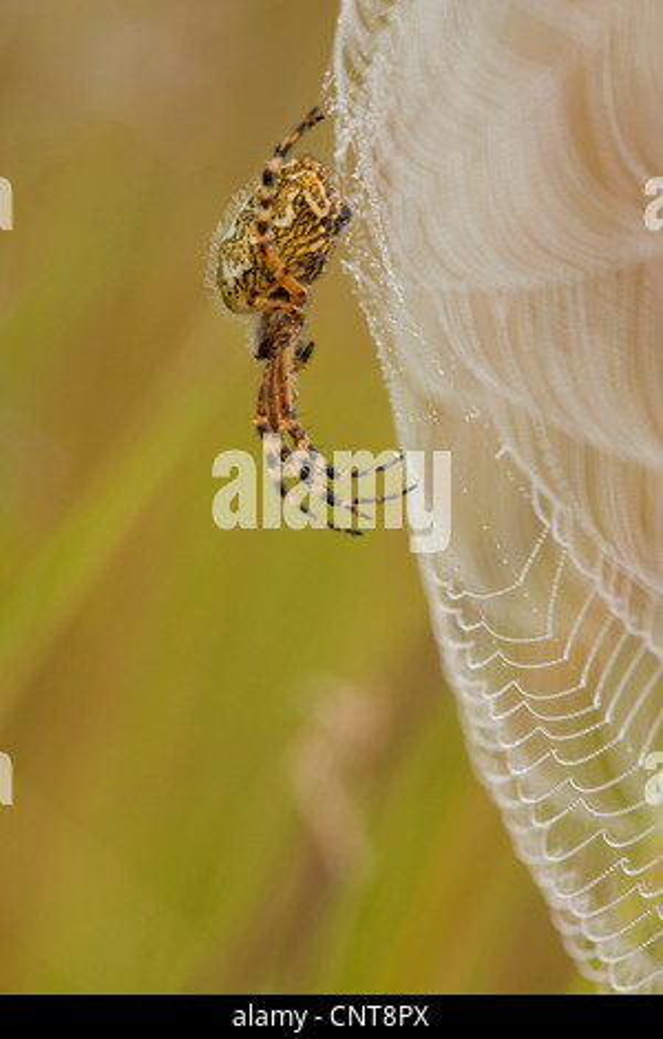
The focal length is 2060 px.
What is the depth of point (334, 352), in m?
0.16
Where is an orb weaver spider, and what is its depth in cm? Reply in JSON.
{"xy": [281, 303], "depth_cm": 15.7}
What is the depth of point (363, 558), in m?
0.16
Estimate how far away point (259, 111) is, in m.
0.18
